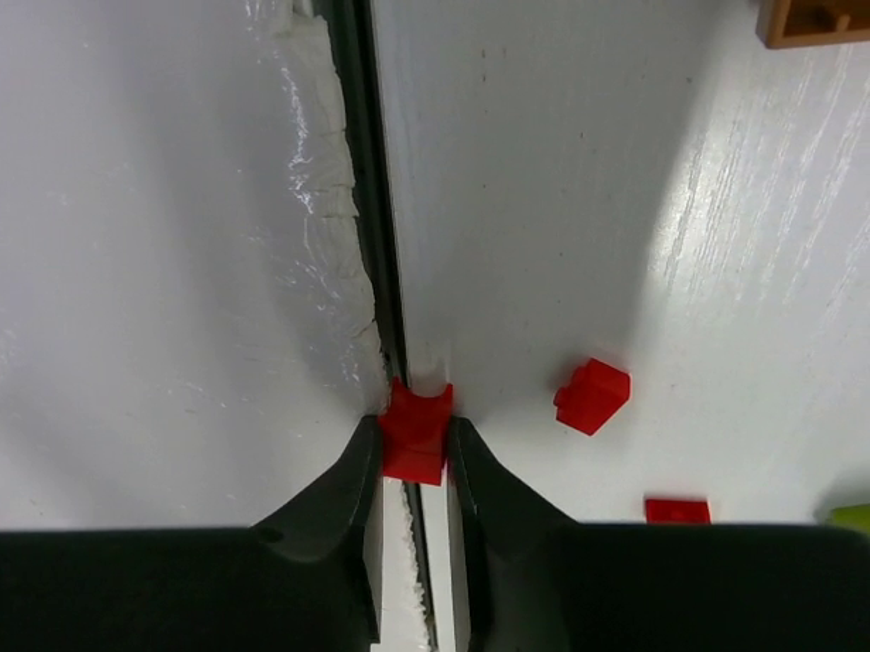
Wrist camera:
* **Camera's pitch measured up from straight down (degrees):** 41
